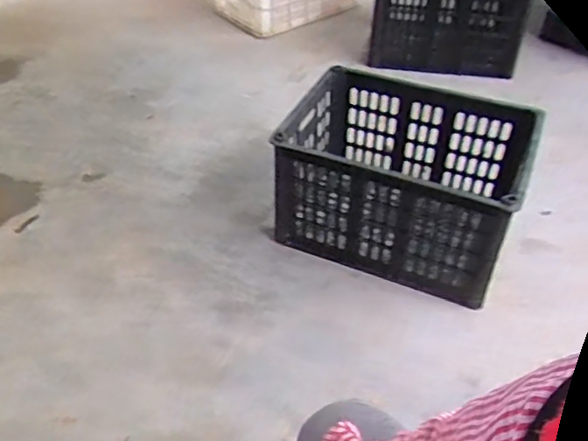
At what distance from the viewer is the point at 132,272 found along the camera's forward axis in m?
1.28

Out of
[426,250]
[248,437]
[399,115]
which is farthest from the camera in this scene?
[399,115]

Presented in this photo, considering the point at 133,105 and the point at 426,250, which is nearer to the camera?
the point at 426,250

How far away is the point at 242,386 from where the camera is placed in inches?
41.16

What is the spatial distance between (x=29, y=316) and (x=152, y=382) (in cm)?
32.7

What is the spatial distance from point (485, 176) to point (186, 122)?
88.4cm

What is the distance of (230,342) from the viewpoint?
1117 mm

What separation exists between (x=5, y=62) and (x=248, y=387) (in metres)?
1.56

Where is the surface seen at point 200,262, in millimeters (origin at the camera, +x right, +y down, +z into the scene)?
(-213, 95, 1288)

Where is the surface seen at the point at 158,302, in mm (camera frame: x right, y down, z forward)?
(-287, 174, 1194)

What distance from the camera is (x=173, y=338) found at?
112.0 cm

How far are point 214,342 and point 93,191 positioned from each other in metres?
0.60

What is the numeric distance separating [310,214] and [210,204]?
0.32m

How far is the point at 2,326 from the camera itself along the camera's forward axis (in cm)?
114.4

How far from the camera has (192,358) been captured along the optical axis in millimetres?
1093

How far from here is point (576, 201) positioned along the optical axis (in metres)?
1.38

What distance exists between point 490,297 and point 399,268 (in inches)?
7.84

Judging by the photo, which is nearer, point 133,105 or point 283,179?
point 283,179

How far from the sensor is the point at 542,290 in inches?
47.04

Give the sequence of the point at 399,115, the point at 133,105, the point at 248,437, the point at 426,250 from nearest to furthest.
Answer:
1. the point at 248,437
2. the point at 426,250
3. the point at 399,115
4. the point at 133,105

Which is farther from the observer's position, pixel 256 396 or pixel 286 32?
pixel 286 32

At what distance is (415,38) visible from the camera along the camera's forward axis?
2.21 m

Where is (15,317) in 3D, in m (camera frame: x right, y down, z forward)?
(-0.576, 0.200, 1.162)
